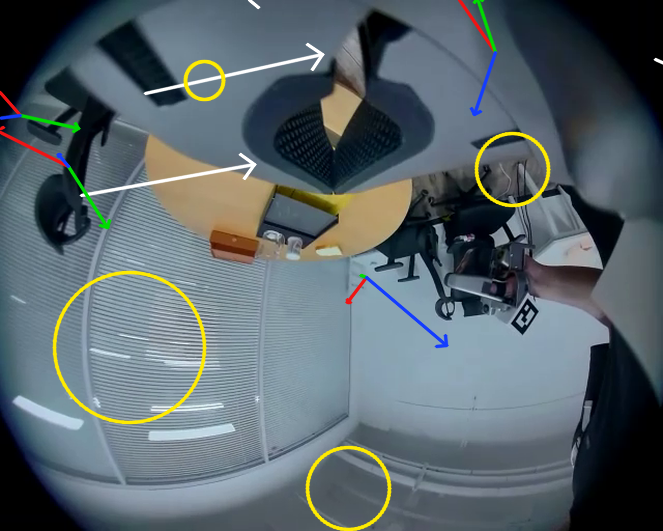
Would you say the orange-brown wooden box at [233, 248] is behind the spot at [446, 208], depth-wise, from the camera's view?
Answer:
No
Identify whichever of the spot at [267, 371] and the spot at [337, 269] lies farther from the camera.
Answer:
The spot at [337, 269]
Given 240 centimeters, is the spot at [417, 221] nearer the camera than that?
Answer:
Yes
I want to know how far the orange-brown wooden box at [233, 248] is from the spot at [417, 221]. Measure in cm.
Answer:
171.5 centimeters
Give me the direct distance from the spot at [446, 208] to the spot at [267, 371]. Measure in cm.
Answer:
222.2 centimeters
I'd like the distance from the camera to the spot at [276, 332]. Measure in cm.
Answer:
111.5 centimeters
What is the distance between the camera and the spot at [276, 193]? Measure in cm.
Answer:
36.0 centimeters
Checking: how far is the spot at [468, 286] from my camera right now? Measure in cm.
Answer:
20.2 centimeters
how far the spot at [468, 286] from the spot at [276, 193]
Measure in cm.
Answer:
45.2 centimeters
